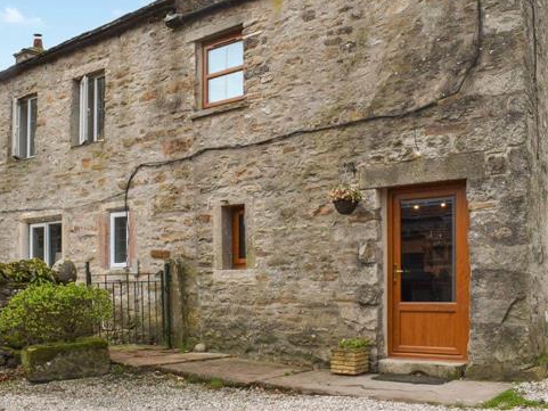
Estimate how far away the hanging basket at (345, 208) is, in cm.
878.1
